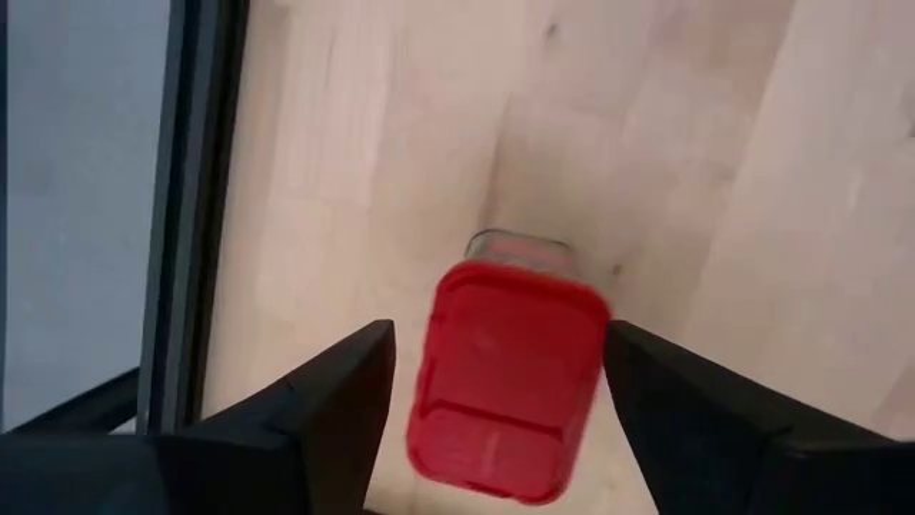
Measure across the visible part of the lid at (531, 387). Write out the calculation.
Physical size ≈ 4.4 cm
Endpoints: (423, 360), (590, 402)
Apparent size = √((590 - 423)² + (402 - 360)²) = 172 px
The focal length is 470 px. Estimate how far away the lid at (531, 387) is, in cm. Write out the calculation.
Distance = focal length × physical size / apparent size = 470 × 4.4 / 172 = 12.0 cm
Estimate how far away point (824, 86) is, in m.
0.165
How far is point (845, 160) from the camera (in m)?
0.169
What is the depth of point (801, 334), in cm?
18.4
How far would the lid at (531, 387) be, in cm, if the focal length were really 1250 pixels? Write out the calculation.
Distance = focal length × physical size / apparent size = 1250 × 4.4 / 172 = 32.0 cm
